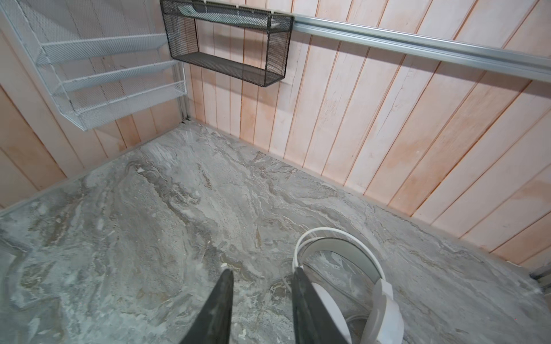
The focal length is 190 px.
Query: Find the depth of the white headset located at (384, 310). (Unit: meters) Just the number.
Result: 0.287
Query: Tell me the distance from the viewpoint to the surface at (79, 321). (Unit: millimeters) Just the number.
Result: 322
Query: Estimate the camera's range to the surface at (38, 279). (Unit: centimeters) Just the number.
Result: 36.0
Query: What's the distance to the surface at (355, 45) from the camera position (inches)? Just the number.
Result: 18.0
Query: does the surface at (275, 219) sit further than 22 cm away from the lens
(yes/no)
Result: yes
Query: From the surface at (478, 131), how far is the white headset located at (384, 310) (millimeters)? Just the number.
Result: 414
